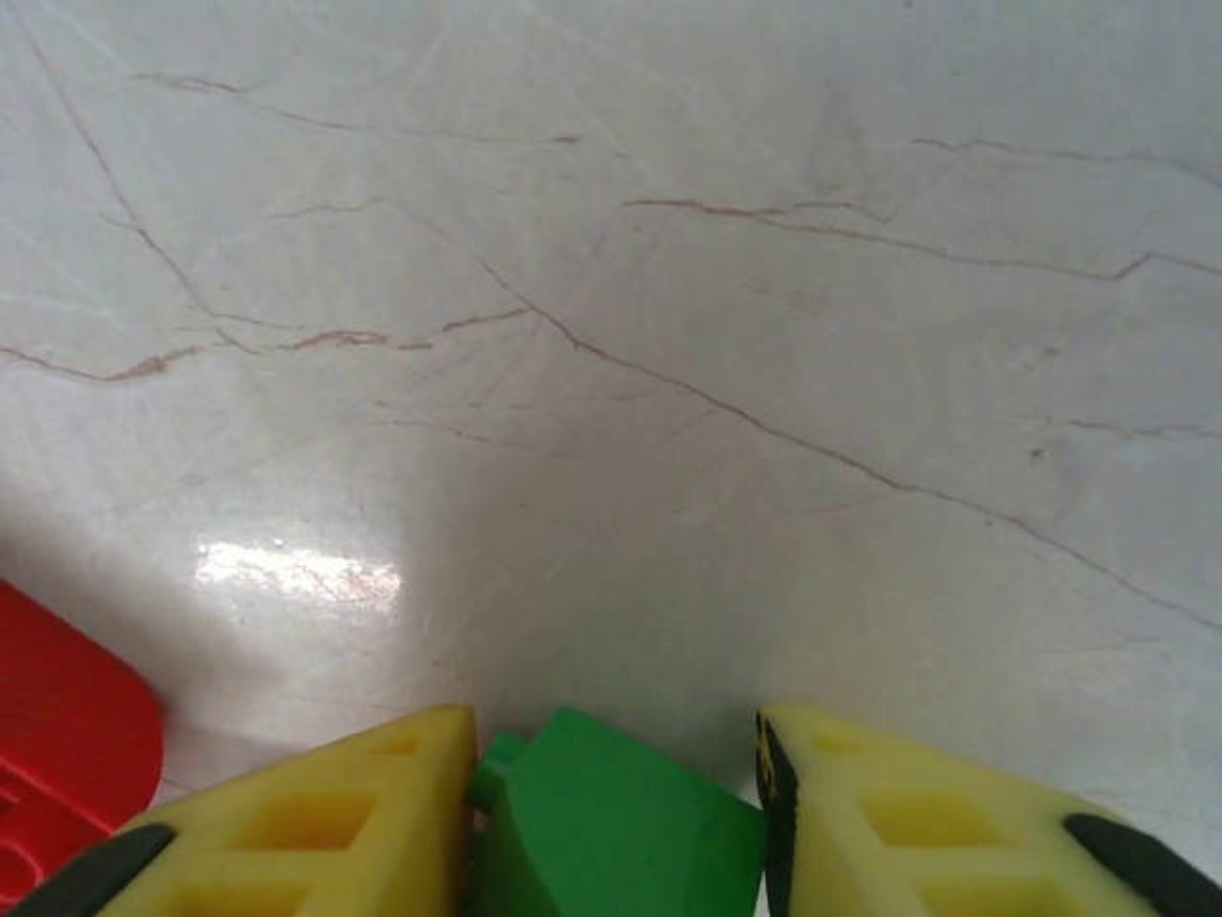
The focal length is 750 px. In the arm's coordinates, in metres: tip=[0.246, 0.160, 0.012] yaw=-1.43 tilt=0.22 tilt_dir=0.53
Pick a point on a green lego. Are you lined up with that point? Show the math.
Green lego: at (600, 830)
Spot straight below the gripper: (614, 744)
Offset right in the picture: about 0.000 m
Offset up in the picture: about 0.001 m
Picture right, in the arm's axes = (cos(yaw), sin(yaw)) = (cos(-1.43), sin(-1.43)) = (0.140, -0.990)
Picture up, in the arm's axes = (-sin(yaw), cos(yaw)) = (0.990, 0.140)
Move = offset right * picture right + offset up * picture up = 0.000 * (0.140, -0.990) + 0.001 * (0.990, 0.140) = (0.001, 0.000) m
Target = tip + move = (0.246, 0.160) + (0.001, 0.000) = (0.247, 0.160) m
Length of the move = sqrt(0.001^2 + 0.000^2) = 0.001 m
Lined up (within 0.02 m)? 0.001 < 0.02, so yes
